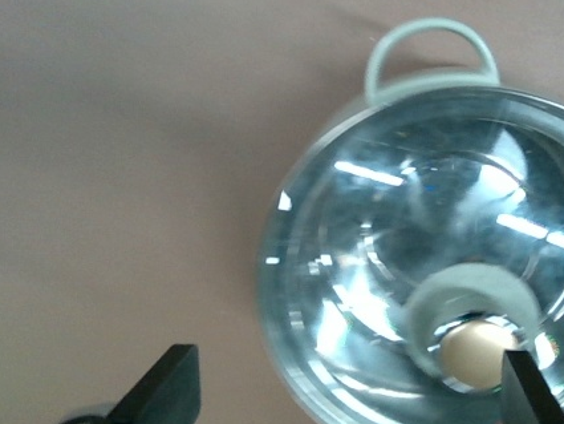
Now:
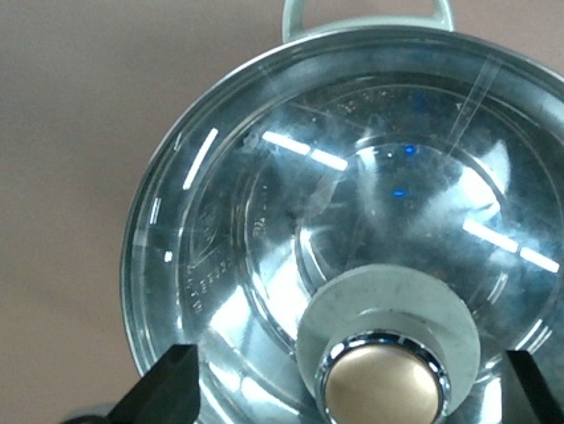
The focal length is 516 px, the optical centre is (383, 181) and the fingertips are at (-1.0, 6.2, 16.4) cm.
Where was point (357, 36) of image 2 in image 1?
[428, 95]
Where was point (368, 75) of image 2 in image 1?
[429, 118]
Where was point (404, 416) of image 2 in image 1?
[496, 368]
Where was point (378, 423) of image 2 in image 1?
[481, 375]
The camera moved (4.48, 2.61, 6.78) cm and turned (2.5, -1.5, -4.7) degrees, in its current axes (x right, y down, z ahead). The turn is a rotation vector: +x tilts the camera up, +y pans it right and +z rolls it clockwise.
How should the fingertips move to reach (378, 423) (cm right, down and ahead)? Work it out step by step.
Match in image 1: (481, 375)
Lens distortion: small
Without the rotation = (481, 375) rotated by (-2.5, 1.5, 4.7) degrees = (479, 410)
Disparity in x = 479 − 378 = 101 px
Pixels from centre = 479 − 383 = 96 px
Depth = (focal length × move right − pixels from centre × move ahead) / disparity = (516 × 4.48 − 96 × 6.78) / 101 = (2311.68 − 650.88) / 101 = 1660.8 / 101 = 16.4 cm
Right of the camera = (x − centre x) × depth / focal length = (378 − 383) × 16.4 / 516 = -0.2 cm
Down from the camera = (y − centre y) × depth / focal length = (423 − 181) × 16.4 / 516 = 7.7 cm
From the fingertips = (right, down, depth) − fingertips = (-0.2, 7.7, 16.4) − (-1.0, 6.2, 16.4) = (0.8, 1.5, 0.0) cm
Between the fingers? maybe
